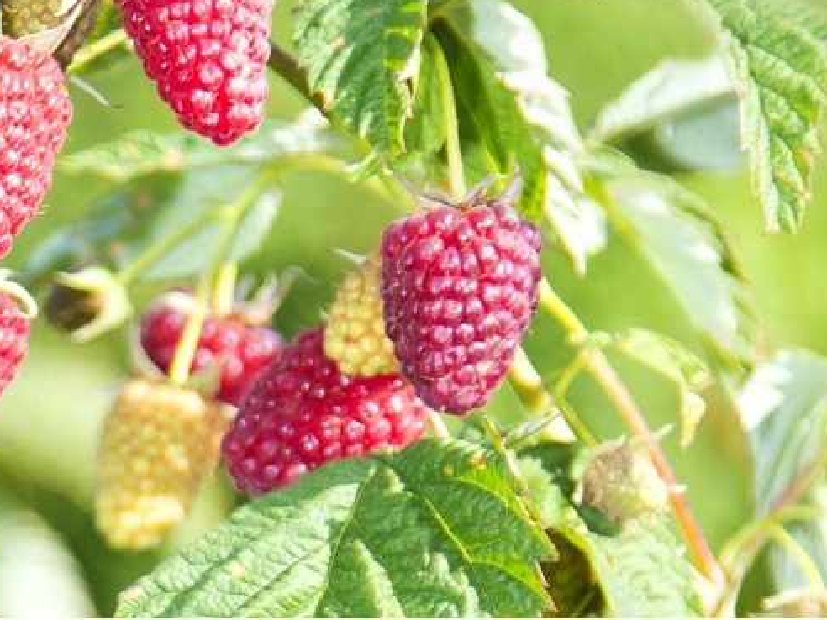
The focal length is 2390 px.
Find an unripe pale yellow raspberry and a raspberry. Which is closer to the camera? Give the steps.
Unripe pale yellow raspberry: pixel (153, 459), depth ≈ 28.3 cm
Raspberry: pixel (200, 14), depth ≈ 22.6 cm
Compare the depths: 22.6 < 28.3
Closer: raspberry
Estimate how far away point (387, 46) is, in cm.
23.0
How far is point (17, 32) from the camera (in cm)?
23.3
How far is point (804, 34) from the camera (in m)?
0.229
